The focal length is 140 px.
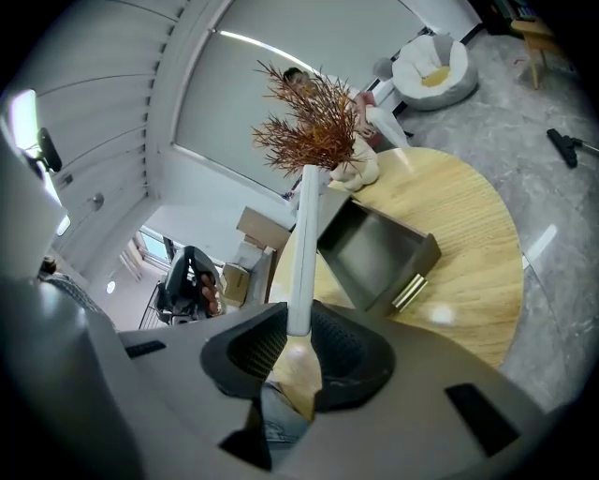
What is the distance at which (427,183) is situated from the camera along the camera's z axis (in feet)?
0.553

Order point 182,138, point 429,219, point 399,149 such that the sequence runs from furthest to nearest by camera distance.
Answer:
point 182,138, point 399,149, point 429,219

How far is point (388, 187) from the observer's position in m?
0.238

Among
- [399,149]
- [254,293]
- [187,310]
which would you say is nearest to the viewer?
[187,310]

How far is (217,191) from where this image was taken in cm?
210.2

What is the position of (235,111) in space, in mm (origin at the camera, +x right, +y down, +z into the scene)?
(-849, -1632, 1408)

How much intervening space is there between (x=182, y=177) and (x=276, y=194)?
64.94 inches

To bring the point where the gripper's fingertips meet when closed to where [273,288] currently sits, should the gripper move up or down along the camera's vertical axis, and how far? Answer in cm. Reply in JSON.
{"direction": "down", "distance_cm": 14.3}

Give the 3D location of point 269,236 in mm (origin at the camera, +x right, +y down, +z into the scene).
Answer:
(-590, 21, 2655)

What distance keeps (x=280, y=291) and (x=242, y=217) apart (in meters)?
2.272

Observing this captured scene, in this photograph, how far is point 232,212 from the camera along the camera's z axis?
7.853ft

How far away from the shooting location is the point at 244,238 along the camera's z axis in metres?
2.828

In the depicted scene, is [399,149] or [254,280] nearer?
[399,149]

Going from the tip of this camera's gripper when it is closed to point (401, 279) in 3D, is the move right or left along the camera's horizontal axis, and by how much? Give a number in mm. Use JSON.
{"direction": "right", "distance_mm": 102}

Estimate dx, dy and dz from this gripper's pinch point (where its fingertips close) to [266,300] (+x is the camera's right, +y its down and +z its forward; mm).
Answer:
(-514, 943, 1932)

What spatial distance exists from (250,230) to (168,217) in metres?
1.978

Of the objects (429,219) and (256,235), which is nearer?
(429,219)

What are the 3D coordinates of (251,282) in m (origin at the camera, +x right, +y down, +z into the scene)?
(-1.094, 1.053, 2.998)

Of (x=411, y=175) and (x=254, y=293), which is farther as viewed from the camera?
(x=254, y=293)

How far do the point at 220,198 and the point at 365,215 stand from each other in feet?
8.229

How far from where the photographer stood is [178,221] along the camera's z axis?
2542mm

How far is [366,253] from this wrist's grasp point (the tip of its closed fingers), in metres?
0.163

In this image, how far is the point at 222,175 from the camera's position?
1.921 metres

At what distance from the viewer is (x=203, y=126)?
1494mm

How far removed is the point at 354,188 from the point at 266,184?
7.037 feet

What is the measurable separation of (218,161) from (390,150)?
2.415m

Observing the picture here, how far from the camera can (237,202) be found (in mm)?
2246
